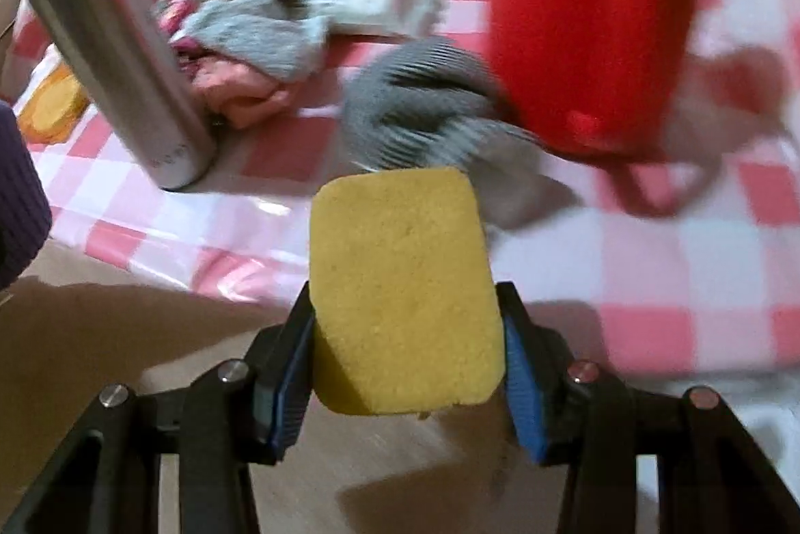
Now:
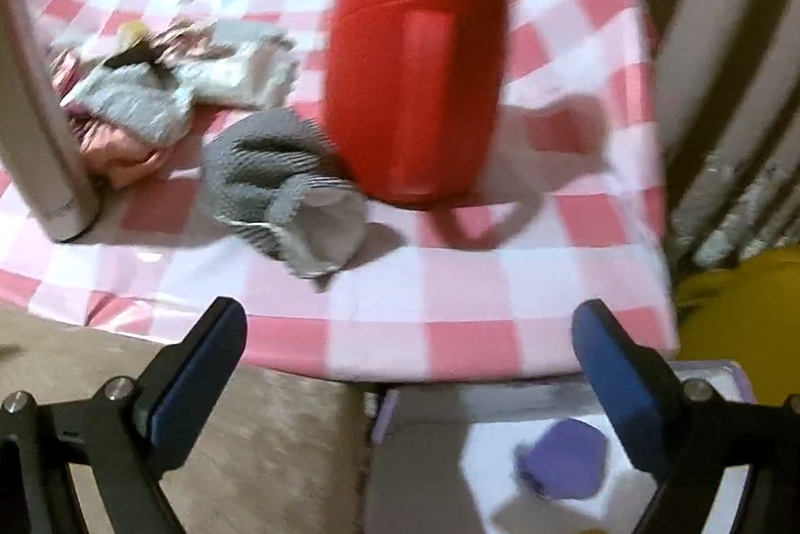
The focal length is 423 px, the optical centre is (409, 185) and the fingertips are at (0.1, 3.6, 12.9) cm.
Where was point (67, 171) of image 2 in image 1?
[177, 113]
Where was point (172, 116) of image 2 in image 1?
[303, 47]
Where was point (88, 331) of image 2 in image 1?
[196, 294]
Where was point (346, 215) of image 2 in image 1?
[514, 167]
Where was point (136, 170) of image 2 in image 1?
[261, 109]
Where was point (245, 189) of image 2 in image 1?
[394, 131]
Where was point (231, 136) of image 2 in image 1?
[378, 69]
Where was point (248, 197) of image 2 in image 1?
[397, 141]
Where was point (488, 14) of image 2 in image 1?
out of view
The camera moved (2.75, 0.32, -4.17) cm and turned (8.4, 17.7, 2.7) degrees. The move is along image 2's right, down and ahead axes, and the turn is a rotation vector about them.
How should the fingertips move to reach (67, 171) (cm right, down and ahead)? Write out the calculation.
Same point in image 1: (177, 113)
Lens distortion: too large to triangulate
Depth ≈ 22.0 cm
Right of the camera ≈ -23.6 cm
Down from the camera ≈ -0.9 cm
From the fingertips = (right, down, depth) − fingertips = (-23.6, -0.9, 22.0) − (0.1, 3.6, 12.9) = (-23.7, -4.5, 9.1) cm
Would closing now pinch that exact spot? no
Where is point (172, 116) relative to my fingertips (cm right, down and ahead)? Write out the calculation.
Same point in image 1: (303, 47)
Lens distortion: too large to triangulate
Depth ≈ 29.0 cm
Right of the camera ≈ -18.6 cm
Down from the camera ≈ -5.4 cm
From the fingertips = (right, down, depth) − fingertips = (-18.6, -5.4, 29.0) − (0.1, 3.6, 12.9) = (-18.7, -9.0, 16.1) cm
Would closing now pinch that exact spot? no
